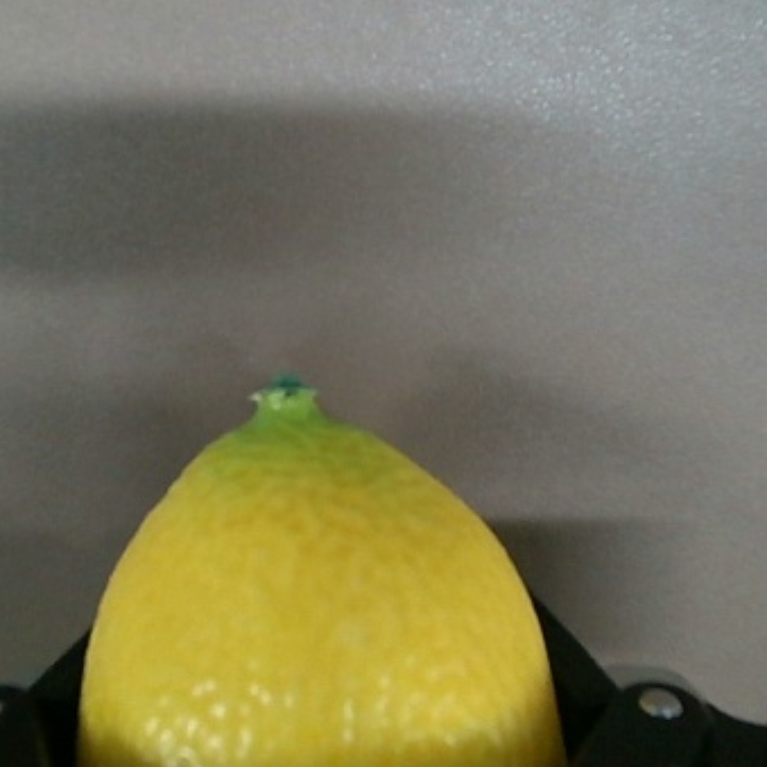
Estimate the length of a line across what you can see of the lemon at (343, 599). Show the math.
True size ~ 5.8 cm
Edge pixels: (102, 599), (530, 599)
Size in pixels = 530 - 102 = 428 px
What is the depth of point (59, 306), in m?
0.154
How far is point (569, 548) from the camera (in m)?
0.162
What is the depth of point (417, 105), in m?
0.147
